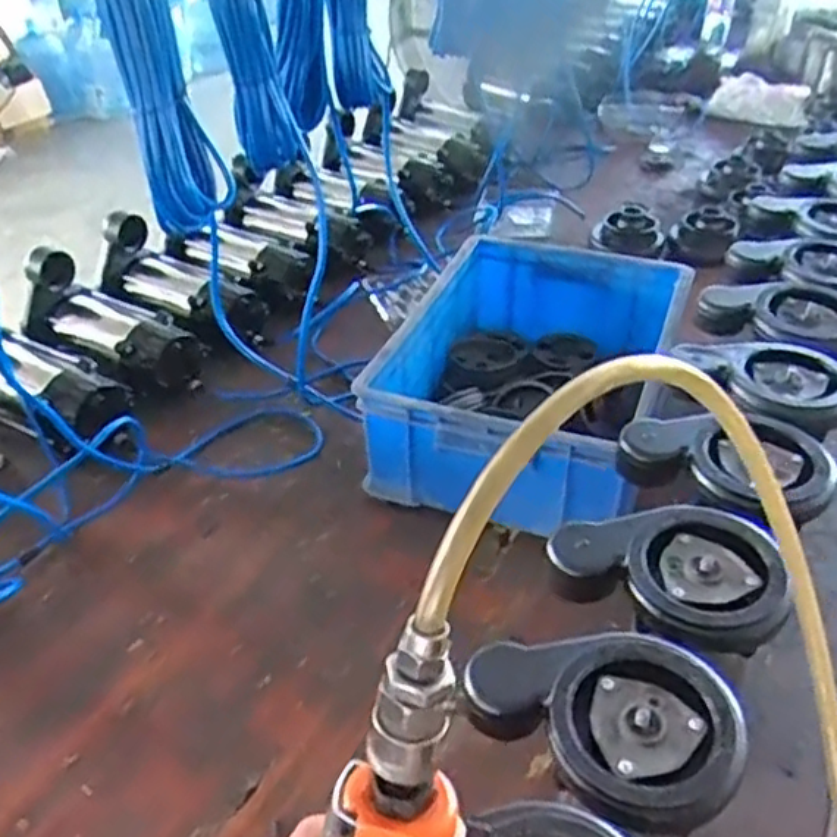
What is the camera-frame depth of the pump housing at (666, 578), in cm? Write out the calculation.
Edges: (557, 529), (790, 612)
Real size parallel to the image plane ≈ 18.3 cm
Apparent size = √((790 - 557)² + (612 - 529)²) = 247 px
Focal length ≈ 840 px
Depth = focal length · real size / apparent size = 840 · 18.3 / 247 = 62.2 cm
